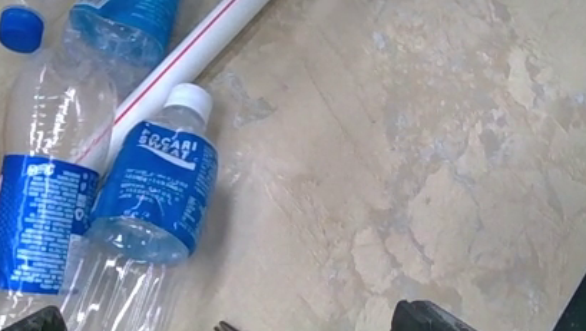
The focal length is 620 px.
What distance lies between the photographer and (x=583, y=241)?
0.407 meters

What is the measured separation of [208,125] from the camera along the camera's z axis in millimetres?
447

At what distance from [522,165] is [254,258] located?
0.194 metres

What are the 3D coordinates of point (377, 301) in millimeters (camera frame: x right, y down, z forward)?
(53, 87, 390)

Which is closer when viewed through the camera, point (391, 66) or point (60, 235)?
point (60, 235)

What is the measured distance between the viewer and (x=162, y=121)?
39.8 centimetres

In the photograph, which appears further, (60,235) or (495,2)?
(495,2)

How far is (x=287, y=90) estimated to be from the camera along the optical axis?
45.9cm

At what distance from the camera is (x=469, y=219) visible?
0.413m

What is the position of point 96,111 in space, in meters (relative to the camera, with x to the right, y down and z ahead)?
(-0.118, -0.032, 0.371)

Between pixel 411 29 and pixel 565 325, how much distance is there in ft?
0.782

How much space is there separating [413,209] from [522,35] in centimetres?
16.8

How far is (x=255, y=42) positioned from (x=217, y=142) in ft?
0.293

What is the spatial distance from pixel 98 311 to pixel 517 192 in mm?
281

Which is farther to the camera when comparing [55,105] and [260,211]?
[260,211]

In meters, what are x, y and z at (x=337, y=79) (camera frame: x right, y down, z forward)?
(0.032, -0.062, 0.462)

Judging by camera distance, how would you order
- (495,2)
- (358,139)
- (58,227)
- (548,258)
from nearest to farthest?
(58,227), (548,258), (358,139), (495,2)

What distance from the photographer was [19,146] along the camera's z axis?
1.154 feet

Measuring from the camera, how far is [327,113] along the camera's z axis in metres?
0.450

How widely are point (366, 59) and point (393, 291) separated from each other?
17.7 centimetres

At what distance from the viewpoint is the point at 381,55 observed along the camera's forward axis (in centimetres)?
47.1

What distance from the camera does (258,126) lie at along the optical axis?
0.446 meters

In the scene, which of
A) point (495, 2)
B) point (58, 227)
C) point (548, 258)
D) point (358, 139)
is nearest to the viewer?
point (58, 227)
